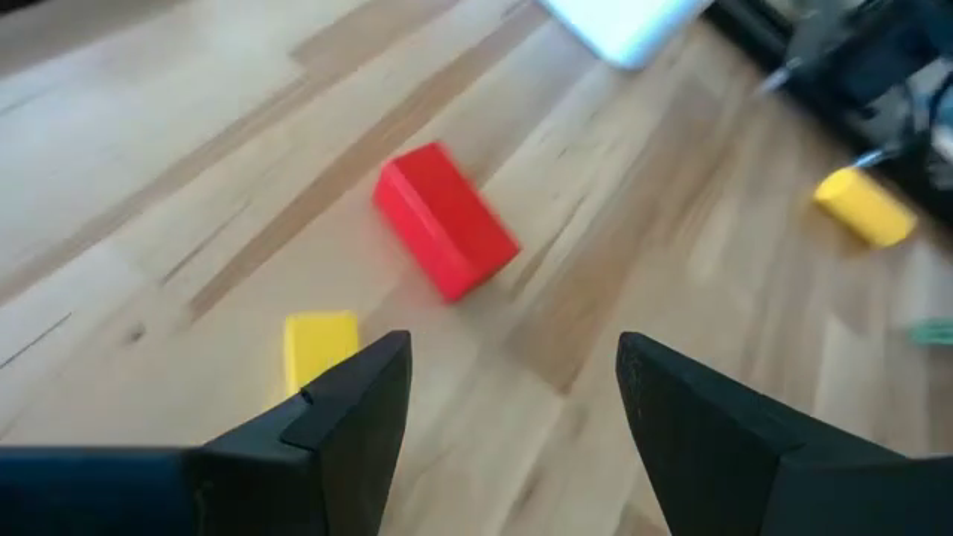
Prompt: Side of the yellow block at pixel <852, 195> with respect to the end effector: left or right?
(a) right
(b) left
Response: (a) right

Prompt: Determine the axial distance between the fingertips and the yellow block at pixel <852, 195>.
(a) 0.15 meters
(b) 0.26 meters
Response: (b) 0.26 meters

